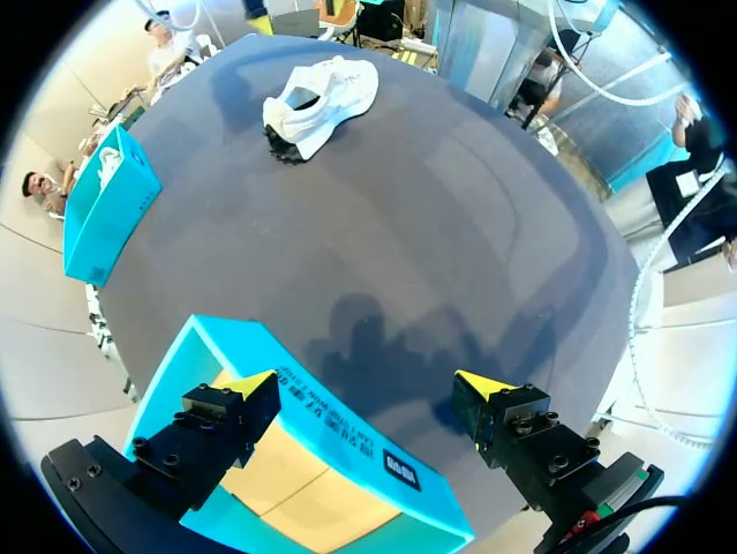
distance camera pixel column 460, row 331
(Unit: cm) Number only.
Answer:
31.1
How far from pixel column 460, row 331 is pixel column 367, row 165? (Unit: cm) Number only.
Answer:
29.0
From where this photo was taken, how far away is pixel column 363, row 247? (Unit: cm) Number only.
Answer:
33.6
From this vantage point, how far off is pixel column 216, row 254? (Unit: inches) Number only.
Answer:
13.3
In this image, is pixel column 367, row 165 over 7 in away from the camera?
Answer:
yes
